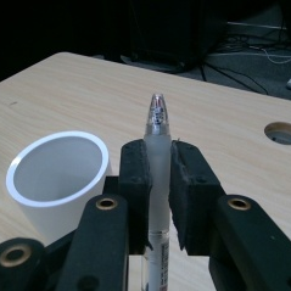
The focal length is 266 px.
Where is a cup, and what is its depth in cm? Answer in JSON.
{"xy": [59, 181], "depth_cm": 27.2}
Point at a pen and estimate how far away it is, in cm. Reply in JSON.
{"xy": [157, 169], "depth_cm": 9.3}
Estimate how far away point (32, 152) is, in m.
0.24
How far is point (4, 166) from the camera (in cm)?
36.9
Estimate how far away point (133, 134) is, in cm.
38.9
